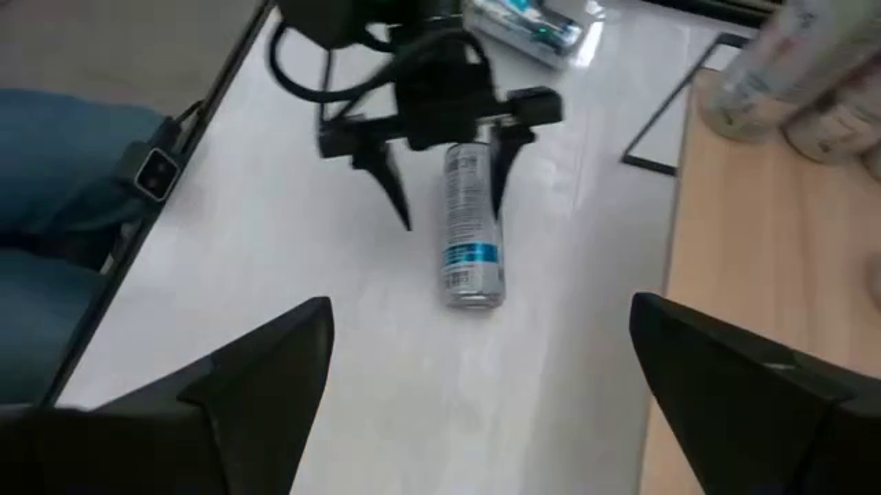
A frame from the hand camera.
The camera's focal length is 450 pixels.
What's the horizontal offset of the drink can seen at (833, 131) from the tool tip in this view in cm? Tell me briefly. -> Roughly 26.1 cm right for the drink can seen at (833, 131).
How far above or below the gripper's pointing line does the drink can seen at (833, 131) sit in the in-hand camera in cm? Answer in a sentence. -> Offset is 2.4 cm up.
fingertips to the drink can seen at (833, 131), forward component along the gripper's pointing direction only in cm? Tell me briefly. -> About 21.5 cm.
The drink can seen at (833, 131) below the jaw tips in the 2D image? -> No.
